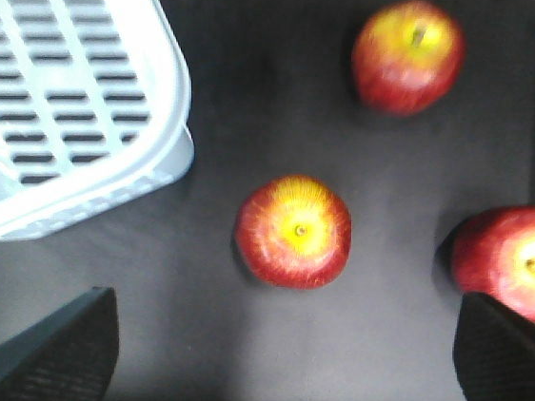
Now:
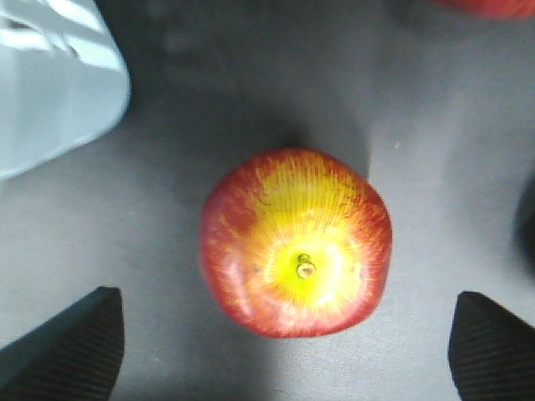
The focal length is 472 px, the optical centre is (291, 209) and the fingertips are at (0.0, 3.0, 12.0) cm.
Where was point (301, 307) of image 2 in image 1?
[298, 253]
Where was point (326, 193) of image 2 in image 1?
[312, 189]
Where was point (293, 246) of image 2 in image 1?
[294, 216]
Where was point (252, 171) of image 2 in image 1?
[270, 181]
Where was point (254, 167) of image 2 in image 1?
[271, 180]
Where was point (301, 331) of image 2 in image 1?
[297, 271]
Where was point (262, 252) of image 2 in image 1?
[276, 217]
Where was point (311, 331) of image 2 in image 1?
[304, 272]
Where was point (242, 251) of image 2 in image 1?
[265, 217]
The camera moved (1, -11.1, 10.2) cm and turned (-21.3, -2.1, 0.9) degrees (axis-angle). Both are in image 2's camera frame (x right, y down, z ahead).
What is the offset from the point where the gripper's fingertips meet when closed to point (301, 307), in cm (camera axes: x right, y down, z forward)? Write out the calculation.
Match in image 1: (298, 253)
Lens distortion: small
Without the rotation = (298, 253) rotated by (21.3, 2.1, -0.9) degrees = (315, 74)
Disparity in y = 74 - 307 = -233 px
Pixels from centre = 74 - 209 = -135 px
Depth = (focal length · move down - pixels from centre · move ahead) / disparity = (472 · (-11.1) - (-135) · 10.2) / (-233) = (-5239.2 - (-1377)) / (-233) = -3862.2 / (-233) = 16.6 cm
Right of the camera = (x - centre x) · depth / focal length = (301 - 291) · 16.6 / 472 = 0.4 cm
Down from the camera = (y - centre y) · depth / focal length = (307 - 209) · 16.6 / 472 = 3.4 cm
Offset = (right, down, depth) - fingertips = (0.4, 3.4, 16.6) - (0.0, 3.0, 12.0) = (0.4, 0.4, 4.6) cm
Between the fingers? no
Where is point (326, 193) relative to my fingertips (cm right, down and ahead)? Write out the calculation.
Match in image 1: (312, 189)
Lens distortion: small
Without the rotation = (312, 189) rotated by (21.3, 2.1, -0.9) degrees = (330, 1)
Disparity in y = 1 - 193 = -192 px
Pixels from centre = 1 - 209 = -208 px
Depth = (focal length · move down - pixels from centre · move ahead) / disparity = (472 · (-11.1) - (-208) · 10.2) / (-192) = (-5239.2 - (-2121.6)) / (-192) = -3117.6 / (-192) = 16.2 cm
Right of the camera = (x - centre x) · depth / focal length = (326 - 291) · 16.2 / 472 = 1.2 cm
Down from the camera = (y - centre y) · depth / focal length = (193 - 209) · 16.2 / 472 = -0.5 cm
Offset = (right, down, depth) - fingertips = (1.2, -0.5, 16.2) - (0.0, 3.0, 12.0) = (1.2, -3.5, 4.2) cm
Between the fingers? no
